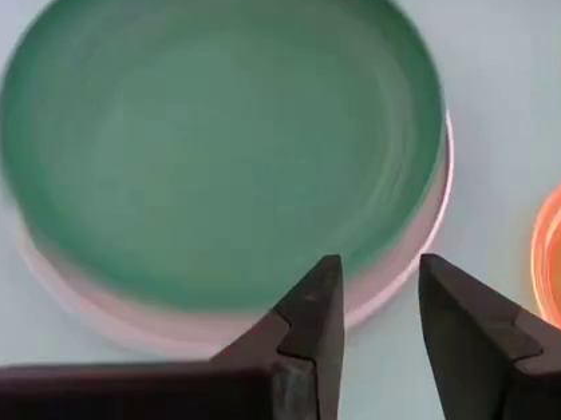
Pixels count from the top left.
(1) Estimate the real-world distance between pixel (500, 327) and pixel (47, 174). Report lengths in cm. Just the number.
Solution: 25.7
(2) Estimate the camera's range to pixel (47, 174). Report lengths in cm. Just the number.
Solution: 26.0
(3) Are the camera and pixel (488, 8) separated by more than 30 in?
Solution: No.
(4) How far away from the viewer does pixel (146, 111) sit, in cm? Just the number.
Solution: 28.3
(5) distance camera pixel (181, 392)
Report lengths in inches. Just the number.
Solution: 1.4
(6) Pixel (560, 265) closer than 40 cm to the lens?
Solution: Yes.
